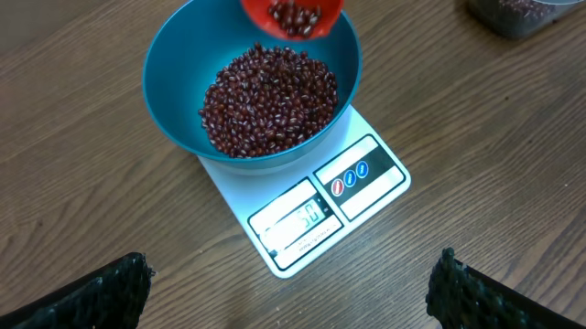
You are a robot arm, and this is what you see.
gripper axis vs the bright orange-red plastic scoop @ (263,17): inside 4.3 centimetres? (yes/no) no
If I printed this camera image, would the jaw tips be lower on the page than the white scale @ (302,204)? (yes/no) yes
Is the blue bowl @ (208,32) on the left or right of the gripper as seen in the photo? left
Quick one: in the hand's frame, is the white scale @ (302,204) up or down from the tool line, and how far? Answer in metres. down by 0.08 metres
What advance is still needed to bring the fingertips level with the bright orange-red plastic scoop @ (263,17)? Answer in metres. 0.16 metres
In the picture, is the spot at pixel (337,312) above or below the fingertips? below
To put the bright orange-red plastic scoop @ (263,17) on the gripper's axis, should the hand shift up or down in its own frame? up
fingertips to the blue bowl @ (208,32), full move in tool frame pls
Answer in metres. left by 0.08 metres, up by 0.06 metres, forward by 0.23 metres
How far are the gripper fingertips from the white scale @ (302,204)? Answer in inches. 7 inches
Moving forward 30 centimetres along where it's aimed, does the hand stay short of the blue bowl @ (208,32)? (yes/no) no
